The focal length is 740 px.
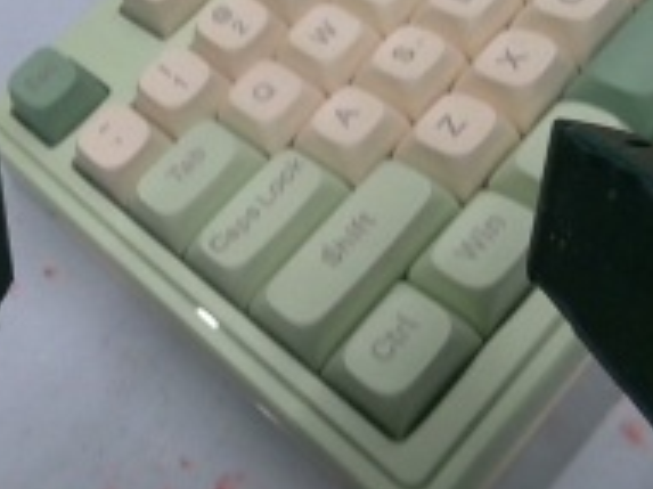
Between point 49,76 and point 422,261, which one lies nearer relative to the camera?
point 422,261

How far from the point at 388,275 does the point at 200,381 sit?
0.05m

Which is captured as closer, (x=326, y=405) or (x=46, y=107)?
(x=326, y=405)

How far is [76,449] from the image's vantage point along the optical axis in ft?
0.52

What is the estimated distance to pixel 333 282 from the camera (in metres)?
0.13

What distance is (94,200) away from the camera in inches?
6.21

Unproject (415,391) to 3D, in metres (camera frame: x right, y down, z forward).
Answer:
(0.014, 0.024, 0.124)

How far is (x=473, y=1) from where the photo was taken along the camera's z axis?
0.16 metres

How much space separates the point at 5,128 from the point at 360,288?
0.10 m

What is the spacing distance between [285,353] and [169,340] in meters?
0.04

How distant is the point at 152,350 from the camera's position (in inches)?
6.61

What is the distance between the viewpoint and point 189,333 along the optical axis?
14.5cm

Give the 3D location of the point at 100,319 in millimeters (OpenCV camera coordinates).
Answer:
(-55, 18, 175)

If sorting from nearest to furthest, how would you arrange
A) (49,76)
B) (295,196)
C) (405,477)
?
1. (405,477)
2. (295,196)
3. (49,76)

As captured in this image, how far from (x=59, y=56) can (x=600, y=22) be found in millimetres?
117

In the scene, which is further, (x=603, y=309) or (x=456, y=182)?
(x=456, y=182)

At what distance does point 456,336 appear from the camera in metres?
0.13

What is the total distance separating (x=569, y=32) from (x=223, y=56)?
7.1 cm

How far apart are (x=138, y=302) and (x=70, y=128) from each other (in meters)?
0.04

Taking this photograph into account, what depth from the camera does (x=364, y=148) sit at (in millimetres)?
147

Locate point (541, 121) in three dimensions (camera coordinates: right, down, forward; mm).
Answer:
(40, -23, 143)

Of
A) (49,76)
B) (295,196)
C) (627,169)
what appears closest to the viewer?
(627,169)

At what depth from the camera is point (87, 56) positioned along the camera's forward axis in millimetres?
177
